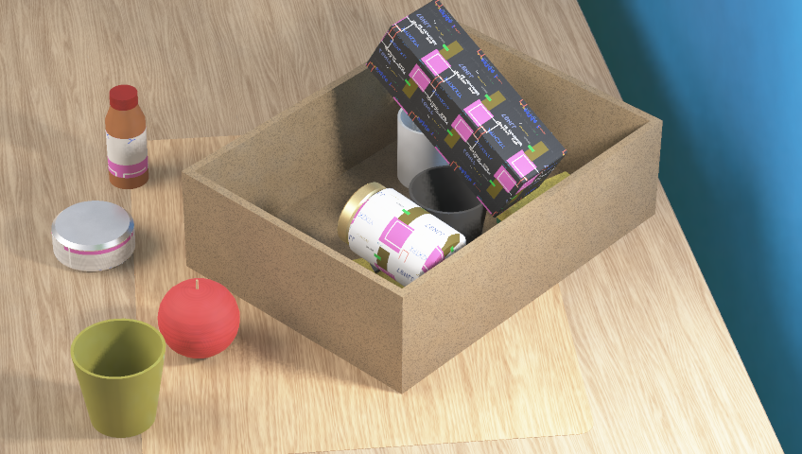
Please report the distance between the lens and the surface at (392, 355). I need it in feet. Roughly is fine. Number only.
8

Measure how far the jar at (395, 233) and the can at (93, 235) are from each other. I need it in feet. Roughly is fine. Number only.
1

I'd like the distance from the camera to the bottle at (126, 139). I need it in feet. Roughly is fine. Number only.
9

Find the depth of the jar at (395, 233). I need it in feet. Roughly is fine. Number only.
8

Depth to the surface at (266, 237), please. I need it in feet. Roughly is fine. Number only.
8

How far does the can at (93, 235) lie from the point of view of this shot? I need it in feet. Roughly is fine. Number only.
9

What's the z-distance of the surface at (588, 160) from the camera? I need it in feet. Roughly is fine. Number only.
9

